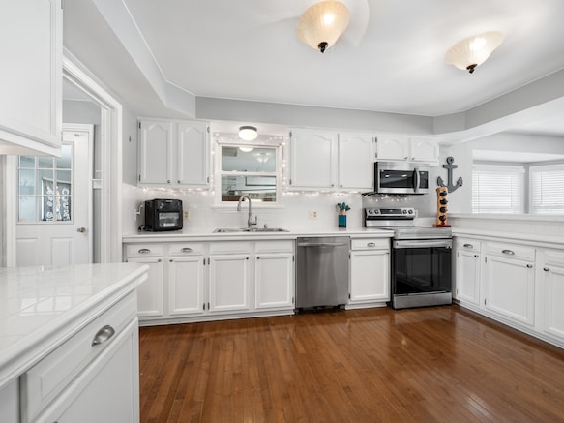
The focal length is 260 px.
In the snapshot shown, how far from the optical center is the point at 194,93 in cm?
292

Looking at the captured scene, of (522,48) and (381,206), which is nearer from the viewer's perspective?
(522,48)

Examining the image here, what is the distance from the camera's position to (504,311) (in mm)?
2713

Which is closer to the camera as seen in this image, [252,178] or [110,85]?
[110,85]

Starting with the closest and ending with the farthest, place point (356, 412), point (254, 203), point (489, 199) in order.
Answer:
point (356, 412), point (254, 203), point (489, 199)

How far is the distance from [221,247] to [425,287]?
254cm

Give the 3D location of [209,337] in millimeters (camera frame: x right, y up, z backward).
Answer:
(-686, -1182, -2393)

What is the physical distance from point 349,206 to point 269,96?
183cm

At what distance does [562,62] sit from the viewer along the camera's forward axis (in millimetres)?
2410

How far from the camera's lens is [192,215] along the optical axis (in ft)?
10.8

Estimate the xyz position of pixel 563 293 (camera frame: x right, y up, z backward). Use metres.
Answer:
(2.37, -0.69, -2.24)

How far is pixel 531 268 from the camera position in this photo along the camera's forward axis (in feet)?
8.13

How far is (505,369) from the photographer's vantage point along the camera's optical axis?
6.50ft

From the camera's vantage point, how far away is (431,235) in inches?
128

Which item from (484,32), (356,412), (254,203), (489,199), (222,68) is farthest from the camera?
(489,199)

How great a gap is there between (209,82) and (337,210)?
2.29 m

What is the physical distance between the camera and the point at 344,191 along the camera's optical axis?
350 cm

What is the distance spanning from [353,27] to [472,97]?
214cm

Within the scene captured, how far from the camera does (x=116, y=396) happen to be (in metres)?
0.99

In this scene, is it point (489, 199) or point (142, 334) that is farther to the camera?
point (489, 199)

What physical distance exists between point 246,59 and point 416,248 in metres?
2.84

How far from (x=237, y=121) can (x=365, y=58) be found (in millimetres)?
1499

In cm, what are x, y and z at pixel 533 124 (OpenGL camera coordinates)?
(383, 133, -404)
